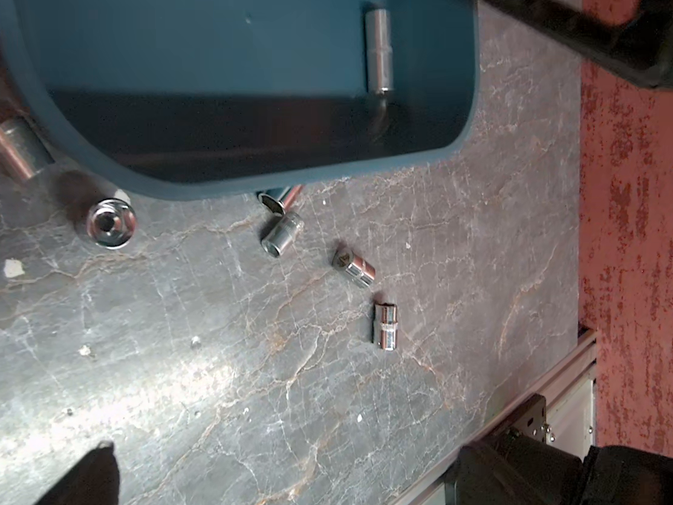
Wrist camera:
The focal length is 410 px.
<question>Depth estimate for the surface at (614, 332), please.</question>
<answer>66.3 cm</answer>
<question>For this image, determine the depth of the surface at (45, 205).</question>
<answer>15.2 cm</answer>
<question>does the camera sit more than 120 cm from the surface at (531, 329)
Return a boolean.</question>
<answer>false</answer>
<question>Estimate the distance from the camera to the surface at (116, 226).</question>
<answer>15.8 cm</answer>
